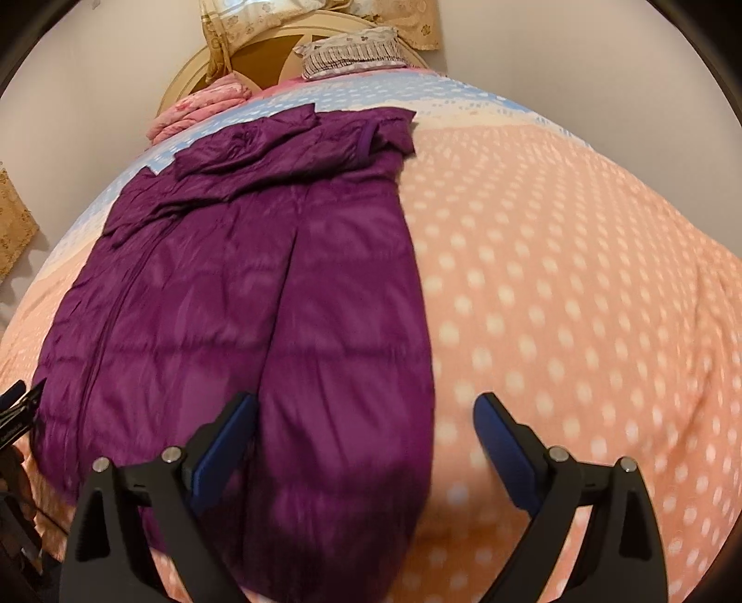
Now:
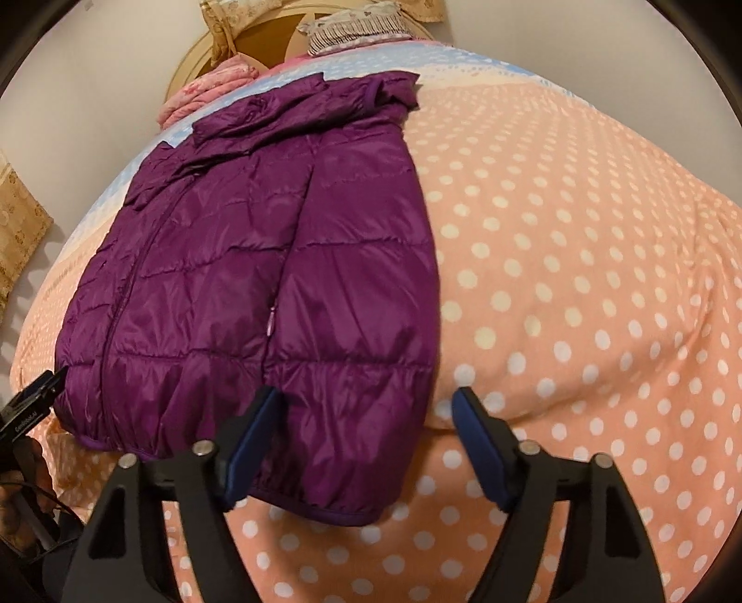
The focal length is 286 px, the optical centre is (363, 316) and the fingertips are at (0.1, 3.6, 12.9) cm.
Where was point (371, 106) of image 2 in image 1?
[364, 157]
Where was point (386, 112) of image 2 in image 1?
[381, 163]
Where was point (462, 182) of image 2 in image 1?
[465, 267]
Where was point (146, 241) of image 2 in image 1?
[118, 296]
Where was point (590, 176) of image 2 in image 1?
[599, 251]
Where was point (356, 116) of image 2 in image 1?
[348, 167]
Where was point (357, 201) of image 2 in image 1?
[345, 292]
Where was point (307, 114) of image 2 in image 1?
[293, 160]
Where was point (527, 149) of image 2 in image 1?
[536, 219]
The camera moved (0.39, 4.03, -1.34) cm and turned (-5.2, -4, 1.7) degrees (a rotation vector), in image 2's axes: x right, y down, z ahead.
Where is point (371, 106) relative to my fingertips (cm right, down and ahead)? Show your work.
Same point in image 1: (364, 157)
Lens distortion: too large to triangulate
Depth by eye: about 20.1 cm
Right of the camera: about 0.7 cm
Down from the camera: about -18.3 cm
From the fingertips = (right, down, depth) - fingertips = (0.7, -18.3, 20.1) - (0.1, 3.6, 12.9) = (0.6, -21.9, 7.2) cm
Is that point where the fingertips would close? no
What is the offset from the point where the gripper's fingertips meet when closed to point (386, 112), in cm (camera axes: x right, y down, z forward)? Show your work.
Same point in image 1: (381, 163)
Lens distortion: too large to triangulate
Depth by eye: about 21.1 cm
Right of the camera: about 2.2 cm
Down from the camera: about -18.5 cm
From the fingertips = (right, down, depth) - fingertips = (2.2, -18.5, 21.1) - (0.1, 3.6, 12.9) = (2.1, -22.1, 8.2) cm
Is that point where the fingertips would close? no
